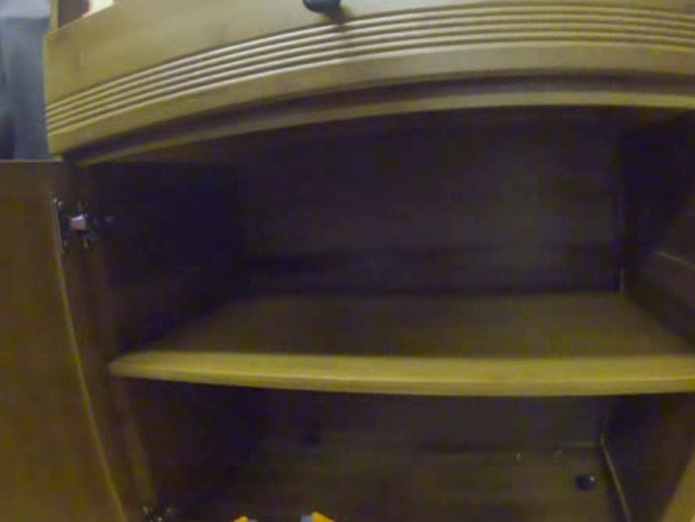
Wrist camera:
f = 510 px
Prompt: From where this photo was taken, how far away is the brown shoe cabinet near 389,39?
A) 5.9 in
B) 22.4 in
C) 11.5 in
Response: C

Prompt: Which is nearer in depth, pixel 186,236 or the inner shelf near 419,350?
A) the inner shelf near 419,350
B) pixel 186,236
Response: A

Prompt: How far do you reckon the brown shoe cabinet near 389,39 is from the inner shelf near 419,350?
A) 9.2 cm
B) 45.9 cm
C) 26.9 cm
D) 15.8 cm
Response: C

